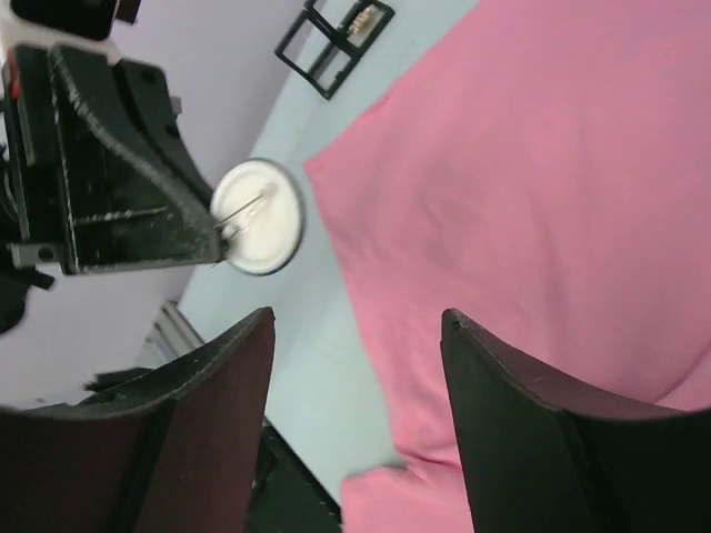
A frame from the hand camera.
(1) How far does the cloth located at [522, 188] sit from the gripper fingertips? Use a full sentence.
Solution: The straight-line distance between the gripper tips and the cloth is 10 inches.
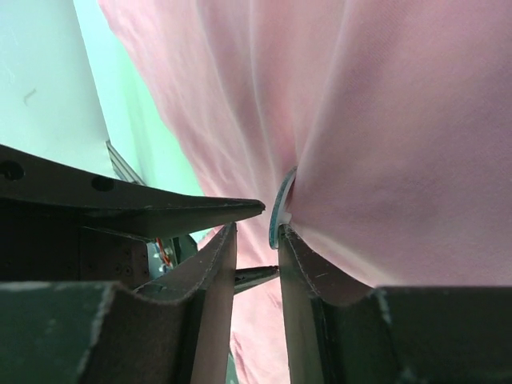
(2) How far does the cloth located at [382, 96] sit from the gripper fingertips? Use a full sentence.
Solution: The straight-line distance between the gripper tips and the cloth is 3 inches.
